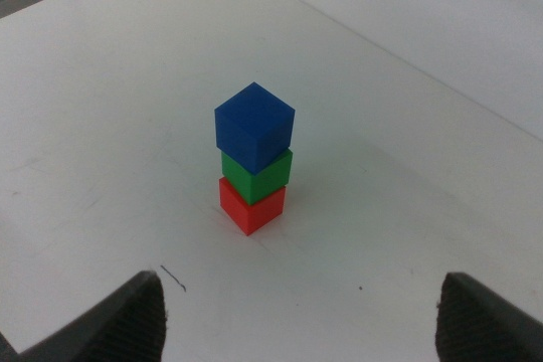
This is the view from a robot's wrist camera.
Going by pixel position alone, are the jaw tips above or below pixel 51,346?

The jaw tips appear above pixel 51,346 in the image.

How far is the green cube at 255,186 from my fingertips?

My estimate: 0.314 m.

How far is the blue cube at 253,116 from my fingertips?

My estimate: 0.280 m.

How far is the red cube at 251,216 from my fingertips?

My estimate: 0.352 m.

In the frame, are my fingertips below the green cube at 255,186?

Yes.

